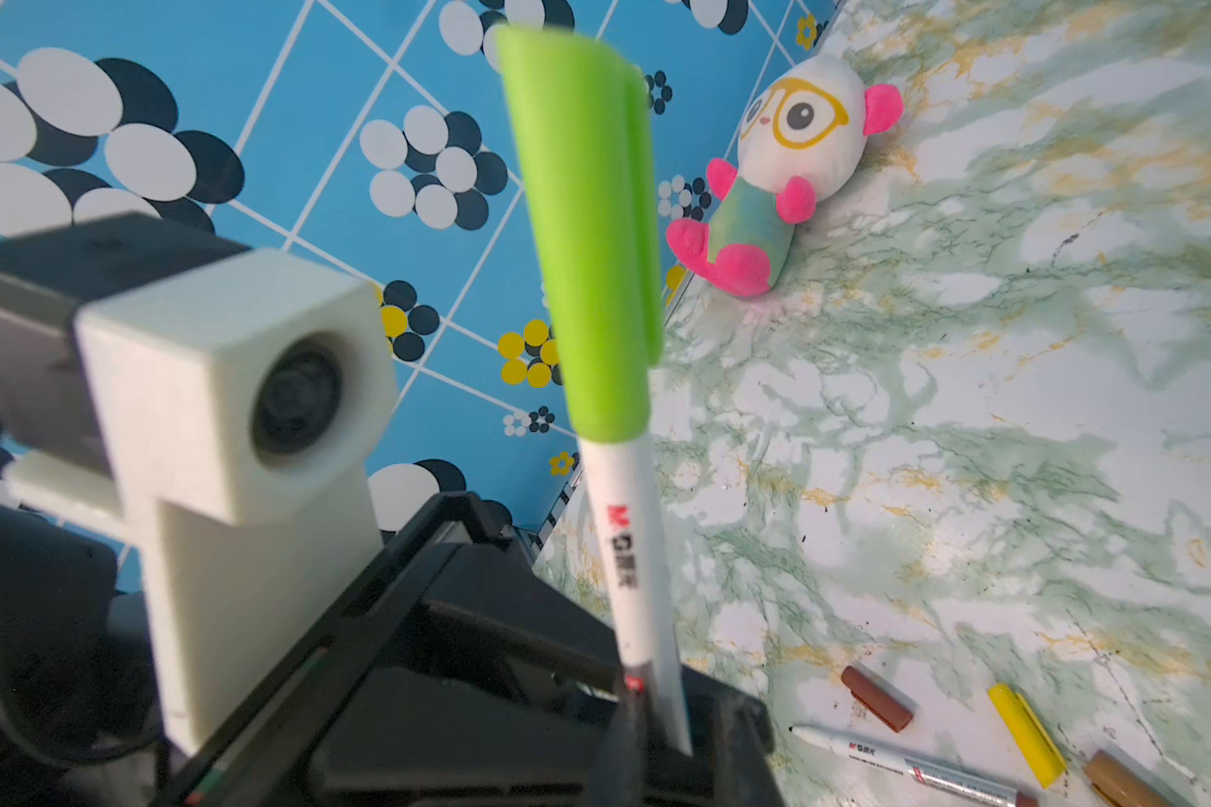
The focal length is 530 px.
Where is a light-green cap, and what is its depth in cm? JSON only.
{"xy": [577, 96], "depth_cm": 5.0}
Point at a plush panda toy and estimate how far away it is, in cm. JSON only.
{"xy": [810, 119], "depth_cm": 41.5}
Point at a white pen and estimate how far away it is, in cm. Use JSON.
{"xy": [995, 795], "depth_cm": 25.3}
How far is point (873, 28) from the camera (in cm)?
50.4
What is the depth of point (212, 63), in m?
0.374
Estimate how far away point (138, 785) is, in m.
0.127
